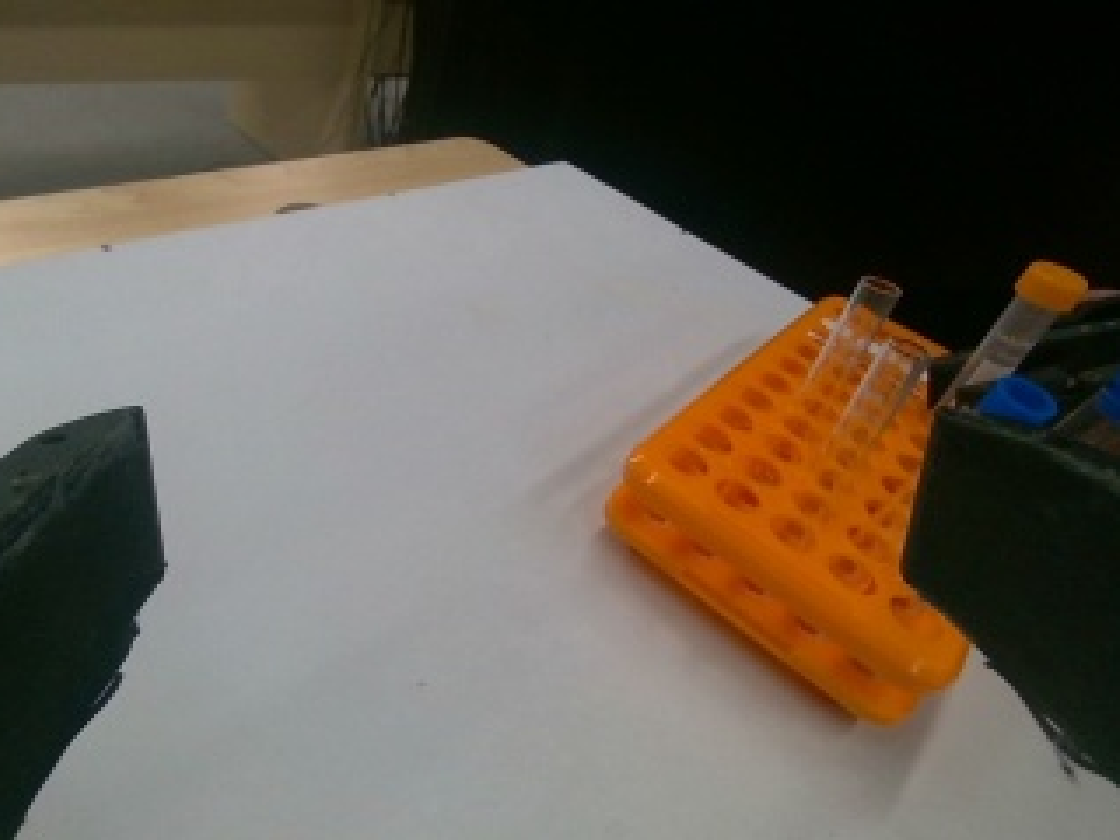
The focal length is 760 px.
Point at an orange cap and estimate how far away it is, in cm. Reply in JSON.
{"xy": [1051, 288], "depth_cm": 28.7}
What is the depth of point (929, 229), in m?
0.971
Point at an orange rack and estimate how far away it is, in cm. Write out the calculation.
Position in the image: (768, 530)
Edge pixels: (708, 393), (956, 673)
Apparent span = √((956 - 708)² + (673 - 393)²) = 374 px
Actual span ≈ 13.5 cm
Distance from the camera = focal length × actual span / apparent span = 760 × 13.5 / 374 = 27.4 cm
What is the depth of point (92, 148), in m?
1.942
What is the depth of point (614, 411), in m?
0.386
